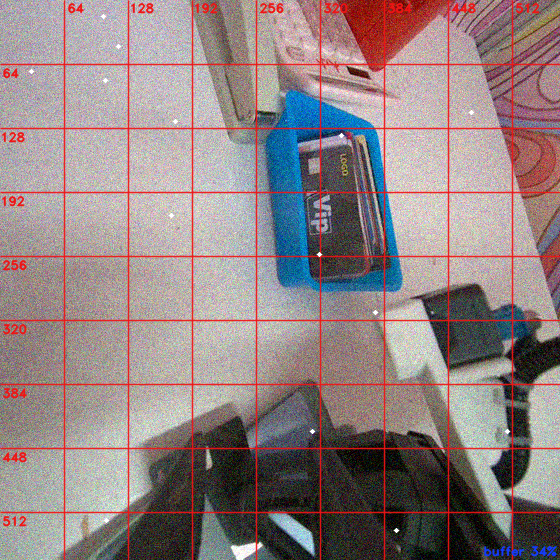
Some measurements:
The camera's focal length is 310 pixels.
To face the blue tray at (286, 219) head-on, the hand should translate 0.023 m to the right and 0.025 m up.
